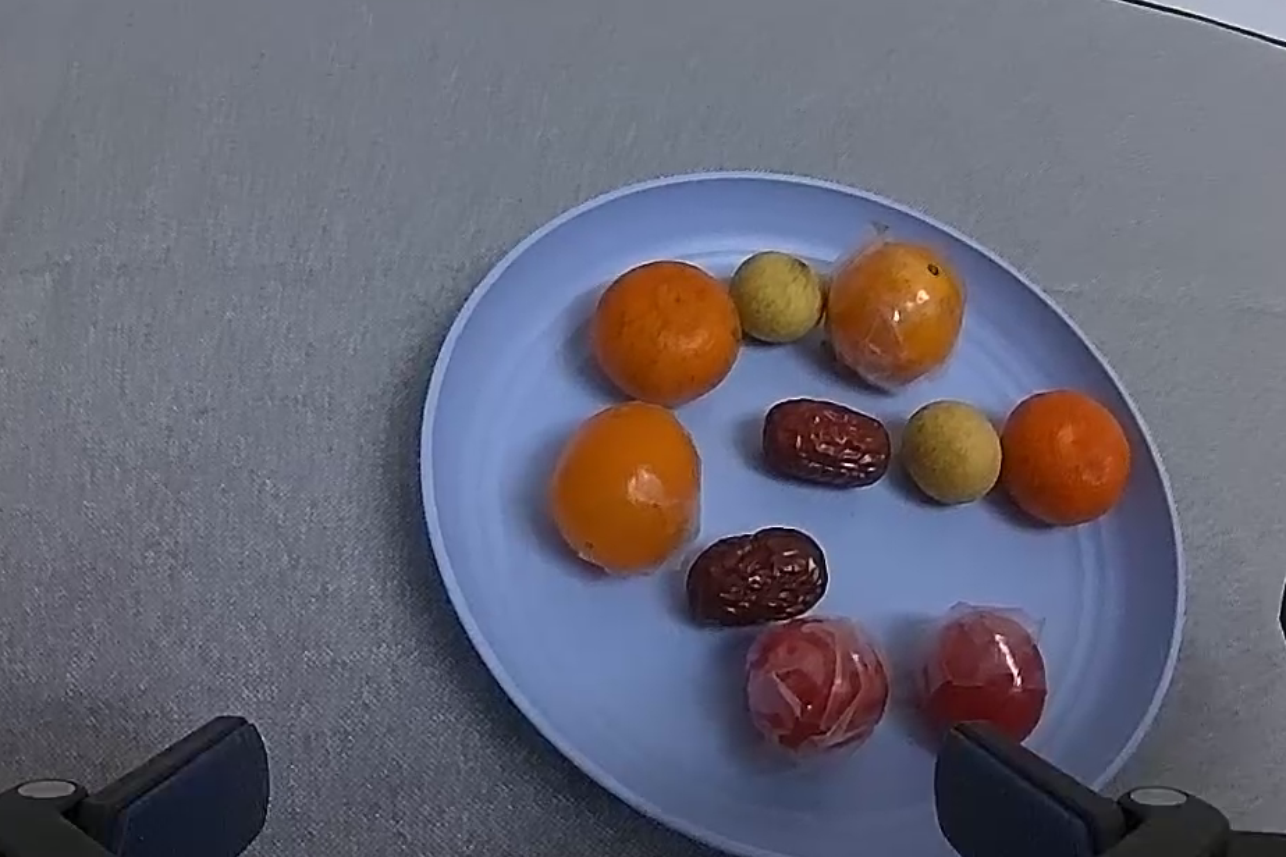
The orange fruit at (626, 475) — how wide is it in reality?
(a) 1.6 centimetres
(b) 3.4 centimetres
b
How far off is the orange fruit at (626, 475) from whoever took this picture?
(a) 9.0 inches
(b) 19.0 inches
a
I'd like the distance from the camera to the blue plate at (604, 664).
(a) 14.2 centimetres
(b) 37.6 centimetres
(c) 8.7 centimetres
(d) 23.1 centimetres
d
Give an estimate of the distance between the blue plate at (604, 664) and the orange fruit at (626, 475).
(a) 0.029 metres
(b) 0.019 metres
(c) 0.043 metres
c
